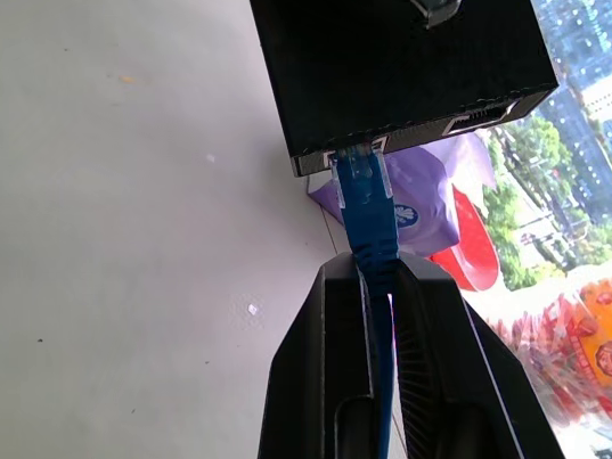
Where along the depth axis is point (263, 27), counting from the camera?
[1] 8.8 centimetres
[2] 12.9 centimetres
=> 1
Where along the depth axis is point (40, 202), counting from the camera?
[1] 28.5 centimetres
[2] 18.2 centimetres
=> 2
Where along the depth axis is point (280, 67), counting from the camera?
[1] 17.9 centimetres
[2] 8.7 centimetres
=> 2
Where along the depth axis is point (359, 152), counting from the camera?
[1] 27.3 centimetres
[2] 15.5 centimetres
[3] 48.1 centimetres
[4] 8.8 centimetres
=> 4
Where along the depth axis is point (459, 297), counting from the camera?
[1] 3.5 centimetres
[2] 7.4 centimetres
[3] 15.5 centimetres
[4] 1.7 centimetres
=> 2
Where along the depth axis is point (62, 385), counting from the camera?
[1] 7.3 centimetres
[2] 5.0 centimetres
[3] 10.6 centimetres
[4] 15.5 centimetres
=> 4
